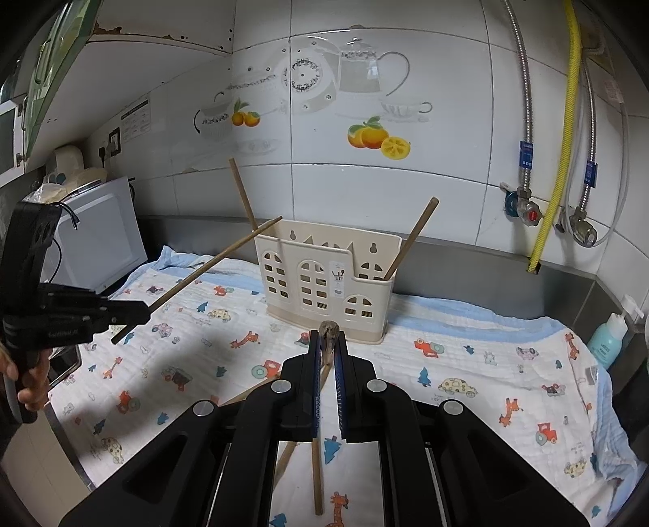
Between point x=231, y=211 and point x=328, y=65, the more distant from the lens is point x=231, y=211.
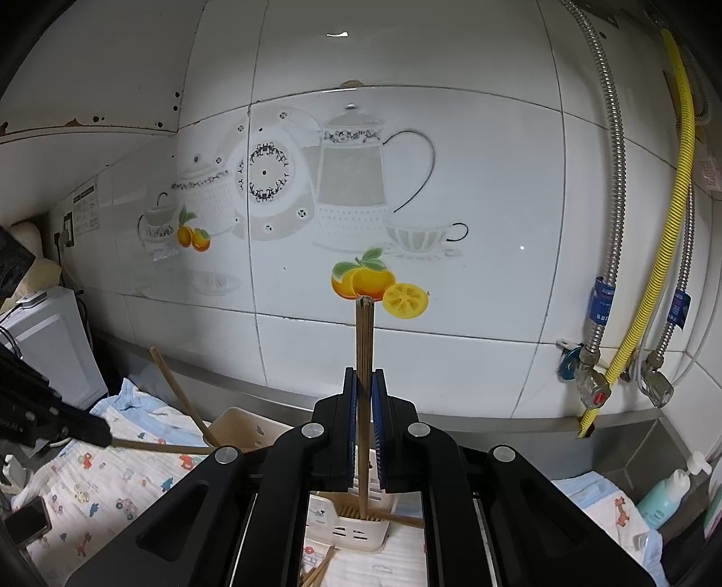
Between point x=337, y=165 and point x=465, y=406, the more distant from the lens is point x=465, y=406.
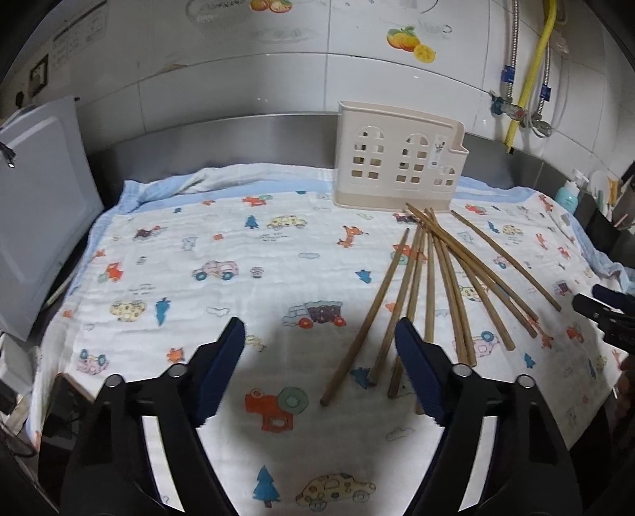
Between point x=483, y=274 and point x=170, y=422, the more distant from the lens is point x=483, y=274.
